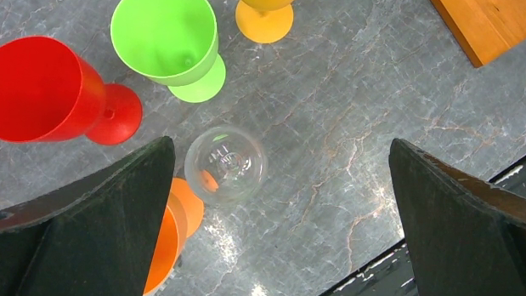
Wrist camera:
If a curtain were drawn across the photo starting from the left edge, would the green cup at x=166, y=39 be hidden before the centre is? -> yes
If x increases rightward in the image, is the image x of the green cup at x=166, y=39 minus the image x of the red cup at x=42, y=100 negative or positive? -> positive
